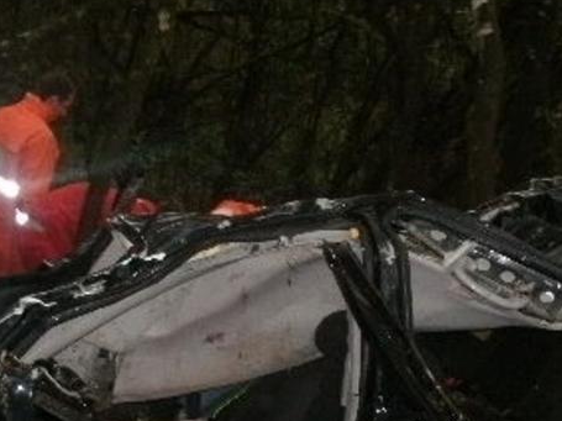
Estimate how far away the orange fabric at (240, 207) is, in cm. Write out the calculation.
Edges: (212, 208), (264, 207)
Physical size ≈ 21.2 cm
Apparent size = √((264 − 212)² + (208 − 207)²) = 52 px
Focal length ≈ 1180 px
Depth = focal length × physical size ÷ apparent size = 1180 × 21.2 ÷ 52 = 481.1 cm
